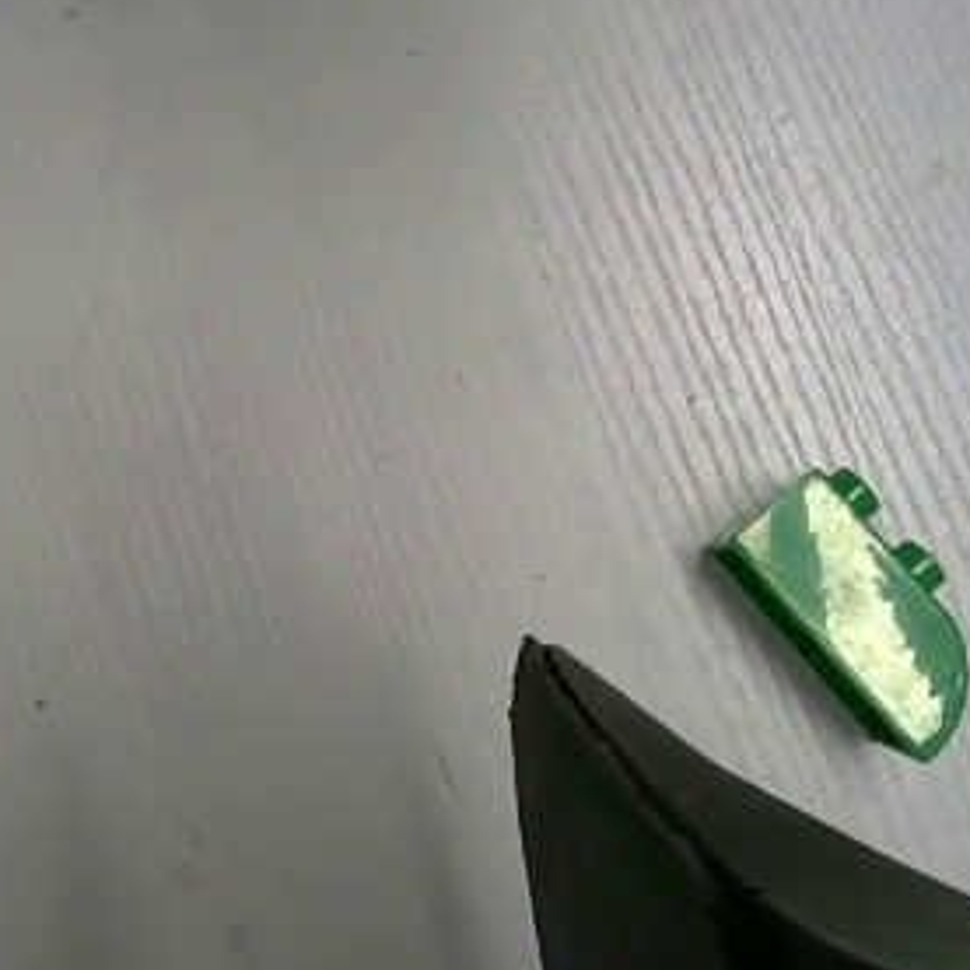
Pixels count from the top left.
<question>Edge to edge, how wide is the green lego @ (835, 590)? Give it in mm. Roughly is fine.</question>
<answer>26 mm</answer>
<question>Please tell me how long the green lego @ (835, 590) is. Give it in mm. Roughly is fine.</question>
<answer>45 mm</answer>
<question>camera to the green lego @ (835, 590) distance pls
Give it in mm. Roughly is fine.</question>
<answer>223 mm</answer>
